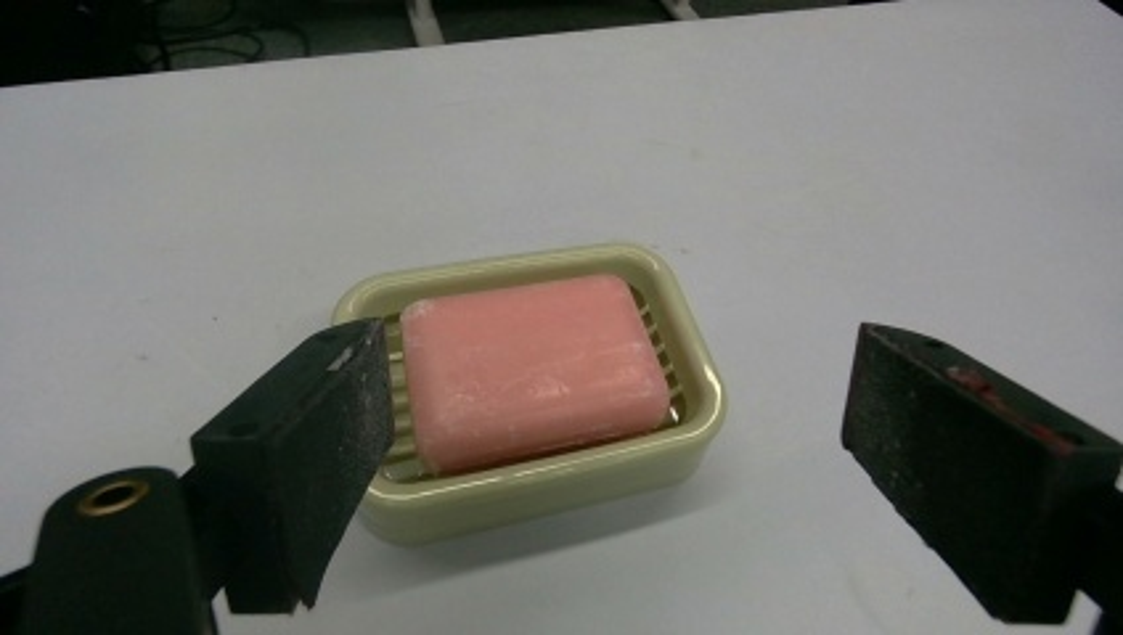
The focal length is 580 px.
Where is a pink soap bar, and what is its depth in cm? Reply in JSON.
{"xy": [533, 369], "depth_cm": 17.1}
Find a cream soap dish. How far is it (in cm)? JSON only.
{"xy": [689, 443], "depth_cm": 17.9}
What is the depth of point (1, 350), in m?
0.205
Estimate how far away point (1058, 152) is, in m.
0.340
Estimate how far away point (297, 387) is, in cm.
7.3
